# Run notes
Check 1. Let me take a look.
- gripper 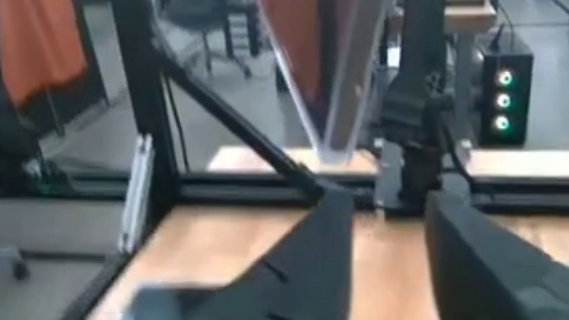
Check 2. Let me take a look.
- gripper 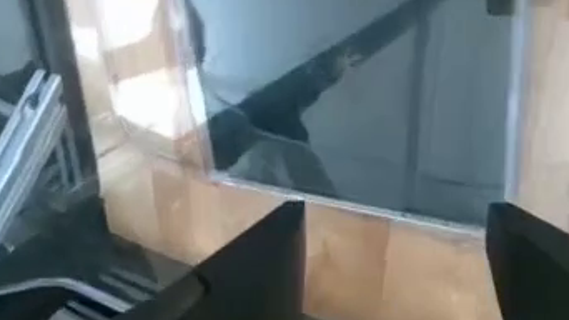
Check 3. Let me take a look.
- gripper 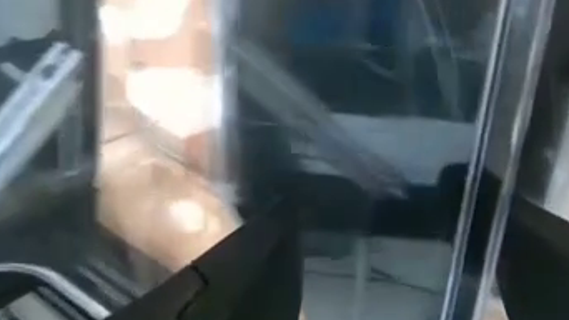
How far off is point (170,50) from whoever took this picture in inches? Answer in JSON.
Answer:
{"estimate_in": 10.3}
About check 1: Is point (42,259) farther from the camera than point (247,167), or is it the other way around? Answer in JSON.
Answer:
{"estimate": "point (42,259)"}
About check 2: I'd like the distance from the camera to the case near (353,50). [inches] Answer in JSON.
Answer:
{"estimate_in": 8.1}
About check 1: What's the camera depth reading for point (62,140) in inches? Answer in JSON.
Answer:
{"estimate_in": 136.3}
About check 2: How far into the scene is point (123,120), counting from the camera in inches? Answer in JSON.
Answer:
{"estimate_in": 12.1}
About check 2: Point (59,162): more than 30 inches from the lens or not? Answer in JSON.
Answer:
{"estimate": false}
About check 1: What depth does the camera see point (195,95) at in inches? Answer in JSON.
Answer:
{"estimate_in": 28.3}
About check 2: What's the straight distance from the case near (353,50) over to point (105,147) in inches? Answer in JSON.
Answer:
{"estimate_in": 7.1}
